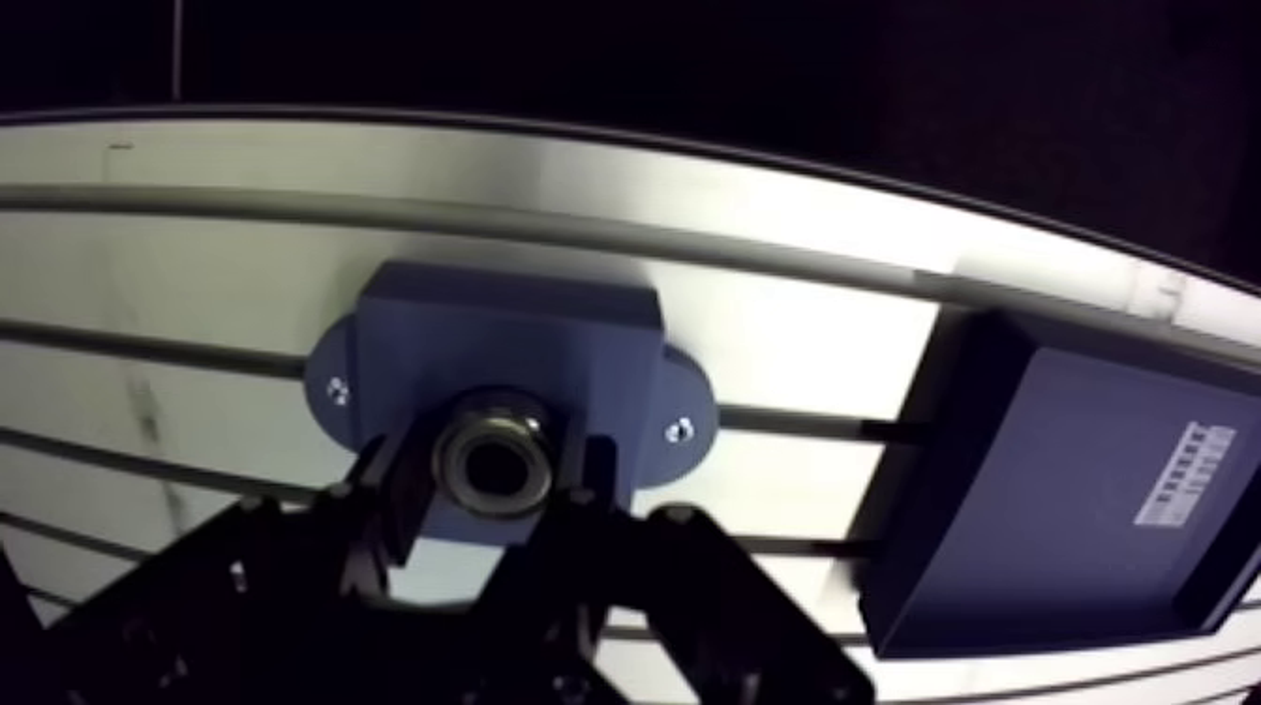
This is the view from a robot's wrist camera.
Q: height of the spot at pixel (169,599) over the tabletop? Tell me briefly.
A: Its height is 4.3 in.
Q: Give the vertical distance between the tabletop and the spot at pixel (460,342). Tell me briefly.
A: It's 1.0 in up.
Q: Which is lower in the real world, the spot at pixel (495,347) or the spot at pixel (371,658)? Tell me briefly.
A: It's the spot at pixel (495,347).
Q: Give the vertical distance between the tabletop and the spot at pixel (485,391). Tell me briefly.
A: Its height is 1.1 in.
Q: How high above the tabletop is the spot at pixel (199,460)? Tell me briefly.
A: It's 0.0 in up.
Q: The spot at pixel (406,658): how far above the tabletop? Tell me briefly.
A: It's 4.7 in up.
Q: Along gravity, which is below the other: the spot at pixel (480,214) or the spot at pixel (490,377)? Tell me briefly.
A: The spot at pixel (480,214) is lower.
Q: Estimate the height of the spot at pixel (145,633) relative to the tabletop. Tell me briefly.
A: It's 4.6 in up.
